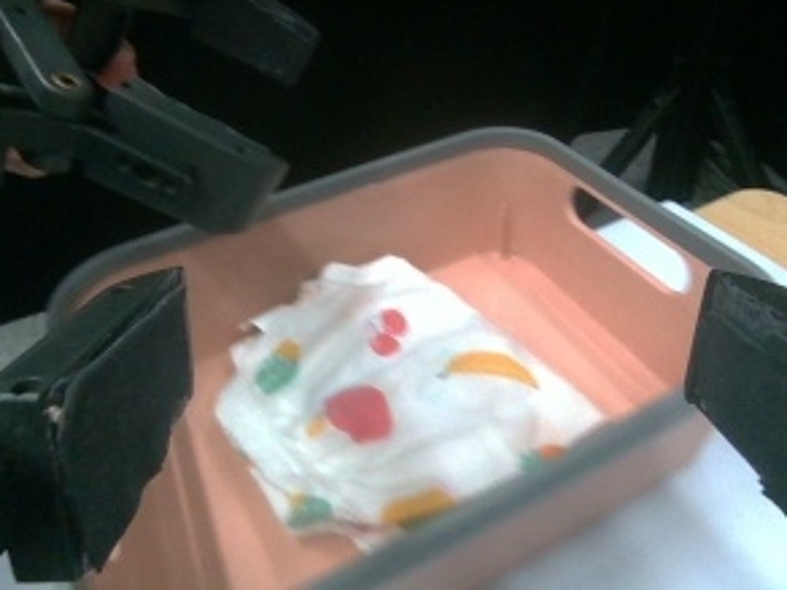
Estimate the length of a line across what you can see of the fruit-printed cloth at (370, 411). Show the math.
True span ≈ 13.5 cm
Edges: (265, 487), (489, 327)
Apparent span = √((489 − 265)² + (487 − 327)²) = 275 px
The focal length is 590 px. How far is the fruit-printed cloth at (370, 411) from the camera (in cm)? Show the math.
Depth = focal length × true span / apparent span = 590 × 13.5 / 275 = 29.0 cm
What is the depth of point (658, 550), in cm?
23.9
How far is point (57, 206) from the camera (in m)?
1.004
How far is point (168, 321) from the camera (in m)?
0.084
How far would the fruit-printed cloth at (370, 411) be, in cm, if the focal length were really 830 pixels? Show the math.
Depth = focal length × true span / apparent span = 830 × 13.5 / 275 = 40.7 cm
